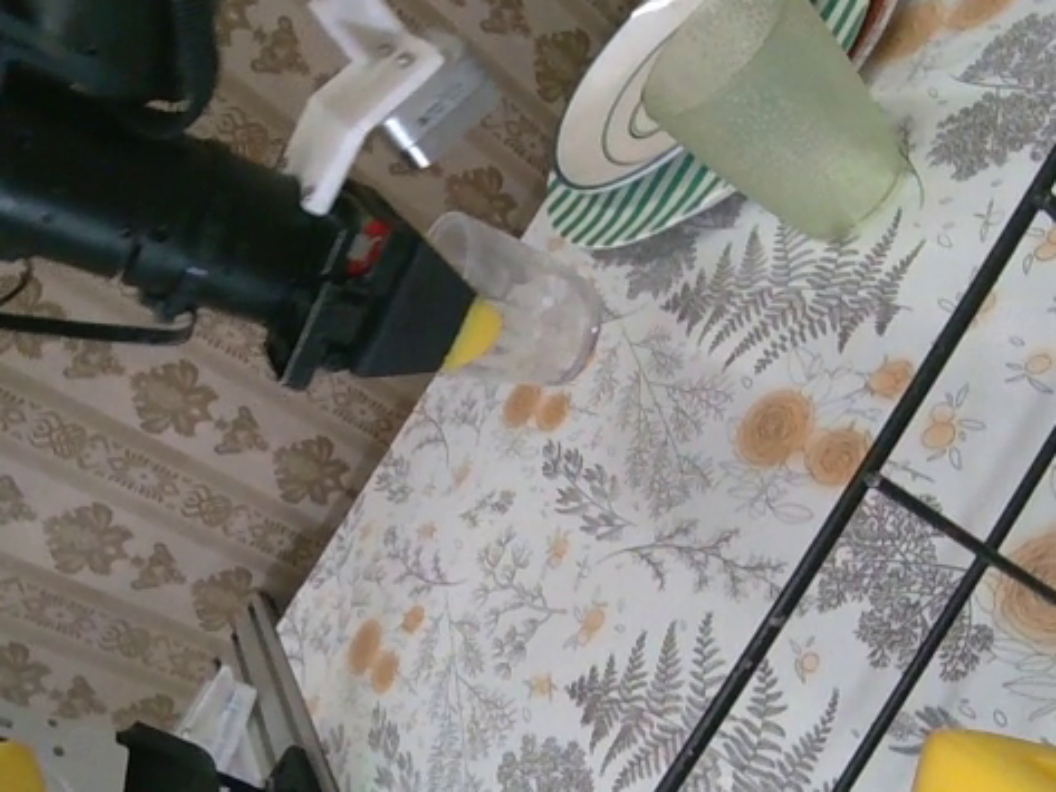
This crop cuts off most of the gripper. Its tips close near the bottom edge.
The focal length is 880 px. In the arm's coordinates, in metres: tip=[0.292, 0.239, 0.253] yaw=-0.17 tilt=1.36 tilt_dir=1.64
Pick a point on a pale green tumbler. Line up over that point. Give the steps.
Pale green tumbler: pixel (773, 68)
Where the gripper would land: below the picture
Gap right in the picture ~ 0.054 m
Gap up in the picture ~ 0.323 m
Picture right, in the arm's axes = (cos(yaw), sin(yaw)) = (cos(-0.17), sin(-0.17)) = (0.986, -0.169)
Picture up, in the arm's axes = (-sin(yaw), cos(yaw)) = (0.169, 0.986)
Move = gap right * picture right + gap up * picture up = 0.054 * (0.986, -0.169) + 0.323 * (0.169, 0.986) = (0.108, 0.309) m
New position = tip + move = (0.292, 0.239) + (0.108, 0.309) = (0.400, 0.548) m
Distance to move = sqrt(0.108**2 + 0.309**2) = 0.327 m
Lined up already (within 0.02 m)? 0.327 >= 0.02, so no
